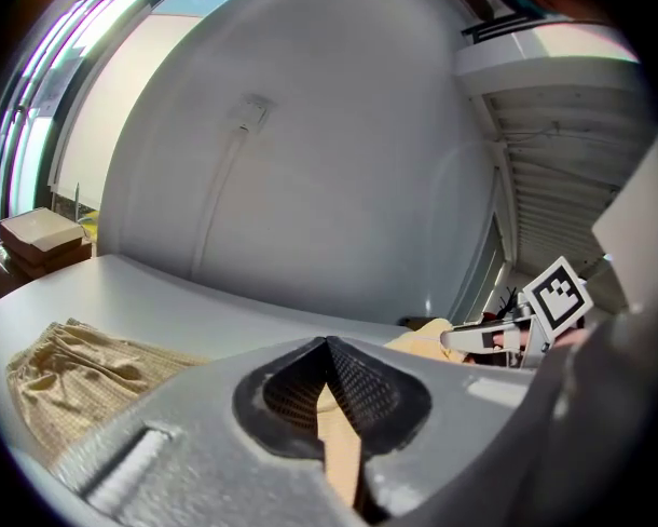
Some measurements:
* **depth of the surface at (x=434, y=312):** 1184mm
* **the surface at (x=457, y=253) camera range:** 1078mm
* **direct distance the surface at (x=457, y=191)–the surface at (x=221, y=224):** 1272mm
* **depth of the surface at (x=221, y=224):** 408mm
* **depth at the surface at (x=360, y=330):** 527mm
